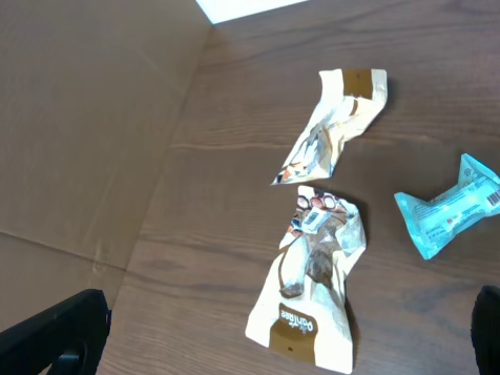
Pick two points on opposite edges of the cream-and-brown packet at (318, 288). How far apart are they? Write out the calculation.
True size ≈ 20.1 cm
Opposite edges: (295, 357), (349, 203)
Size in pixels = √((349 - 295)² + (357 - 203)²) = 163 px
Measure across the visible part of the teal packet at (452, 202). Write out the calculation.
True size ≈ 11.3 cm
Opposite edges: (408, 227), (499, 177)
Size in pixels = √((499 - 408)² + (227 - 177)²) = 104 px
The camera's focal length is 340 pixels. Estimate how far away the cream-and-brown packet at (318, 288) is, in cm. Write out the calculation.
Depth = focal length × true size / size in pixels = 340 × 20.1 / 163 = 41.9 cm
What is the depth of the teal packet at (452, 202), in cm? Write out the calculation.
Depth = focal length × true size / size in pixels = 340 × 11.3 / 104 = 36.9 cm
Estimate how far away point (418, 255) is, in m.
0.417
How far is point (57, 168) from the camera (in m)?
0.516
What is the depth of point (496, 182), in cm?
37.9
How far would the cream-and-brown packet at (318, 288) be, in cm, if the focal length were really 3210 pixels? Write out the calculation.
Depth = focal length × true size / size in pixels = 3210 × 20.1 / 163 = 395.8 cm
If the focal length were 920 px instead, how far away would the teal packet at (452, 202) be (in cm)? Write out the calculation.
Depth = focal length × true size / size in pixels = 920 × 11.3 / 104 = 100.0 cm
